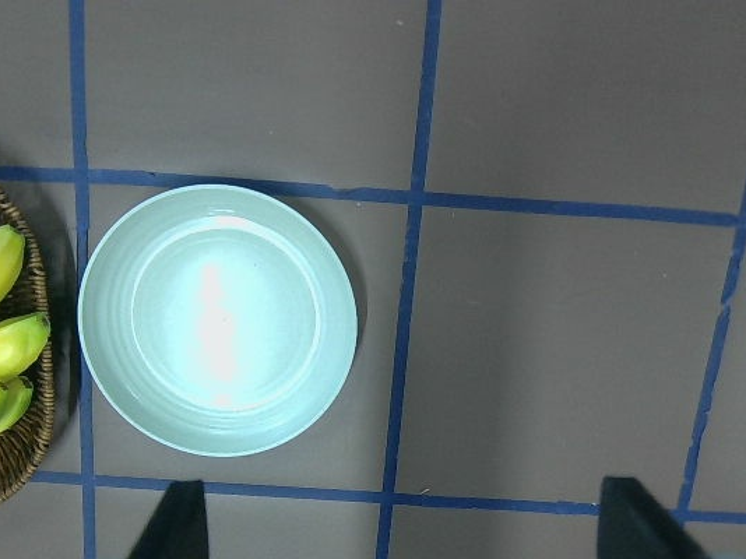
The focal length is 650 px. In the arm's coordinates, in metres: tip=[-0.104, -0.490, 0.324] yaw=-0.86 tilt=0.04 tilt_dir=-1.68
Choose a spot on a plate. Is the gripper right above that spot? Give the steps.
Plate: pixel (218, 306)
Spot straight below the gripper: (369, 282)
Gap right in the image: about -0.110 m
Gap up in the image: about -0.015 m
Image right, in the arm's axes = (cos(yaw), sin(yaw)) = (cos(-0.86), sin(-0.86)) = (0.652, -0.758)
Image up, in the arm's axes = (-sin(yaw), cos(yaw)) = (0.758, 0.652)
Move = gap right * image right + gap up * image up = -0.110 * (0.652, -0.758) + (-0.015) * (0.758, 0.652) = (-0.083, 0.074) m
New position = tip + move = (-0.104, -0.490) + (-0.083, 0.074) = (-0.187, -0.416) m
Distance to move = sqrt((-0.083)^2 + 0.074^2) = 0.111 m
Lined up (within 0.02 m)? 0.111 >= 0.02, so no
